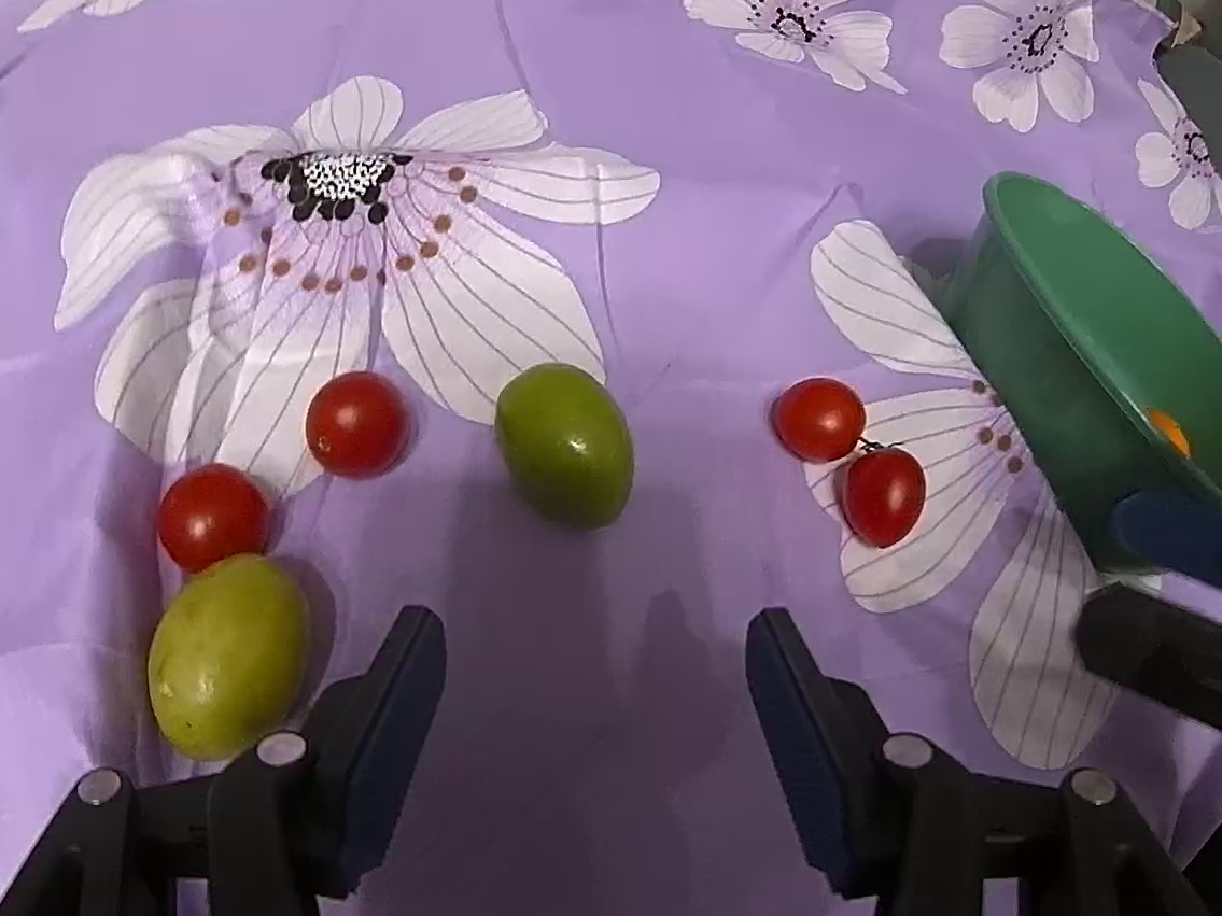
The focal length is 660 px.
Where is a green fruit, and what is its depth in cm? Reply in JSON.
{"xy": [563, 438], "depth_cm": 16.5}
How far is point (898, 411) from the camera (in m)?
0.222
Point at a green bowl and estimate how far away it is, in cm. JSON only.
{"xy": [1078, 332], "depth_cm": 17.3}
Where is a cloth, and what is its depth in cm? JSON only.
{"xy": [390, 79], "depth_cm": 29.5}
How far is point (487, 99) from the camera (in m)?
0.297
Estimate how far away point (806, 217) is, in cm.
26.1
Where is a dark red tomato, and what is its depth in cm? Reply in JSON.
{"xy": [211, 516], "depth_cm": 13.4}
